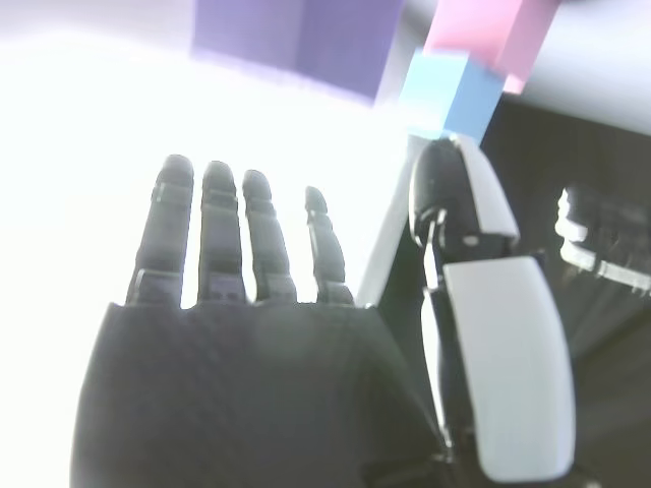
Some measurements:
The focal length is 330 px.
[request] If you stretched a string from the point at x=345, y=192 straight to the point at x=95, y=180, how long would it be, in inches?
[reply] ~13.2 in
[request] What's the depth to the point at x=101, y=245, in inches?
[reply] ~12.4 in
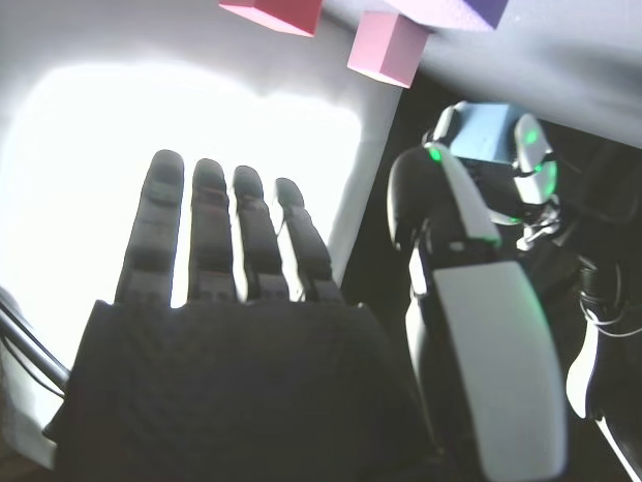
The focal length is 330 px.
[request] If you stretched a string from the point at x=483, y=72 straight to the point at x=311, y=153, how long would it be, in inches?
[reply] ~13.2 in
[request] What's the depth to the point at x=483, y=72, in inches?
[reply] ~21.1 in
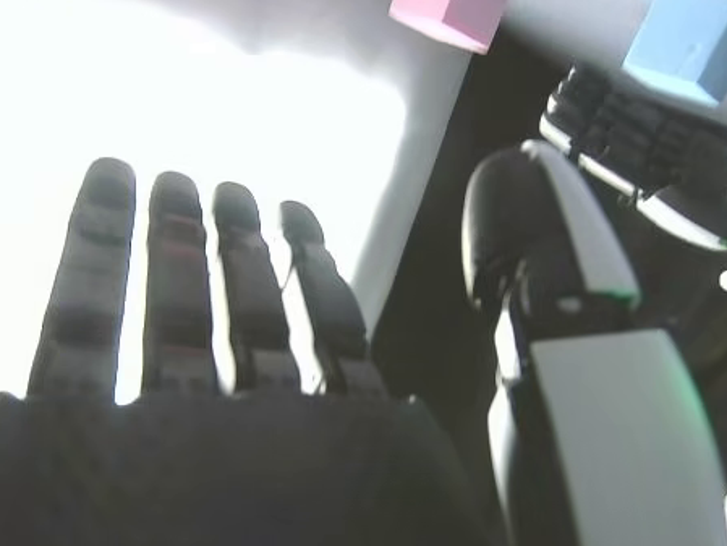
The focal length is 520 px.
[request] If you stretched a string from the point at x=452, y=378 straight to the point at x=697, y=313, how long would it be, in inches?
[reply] ~17.2 in
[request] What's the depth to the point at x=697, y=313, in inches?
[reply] ~33.2 in
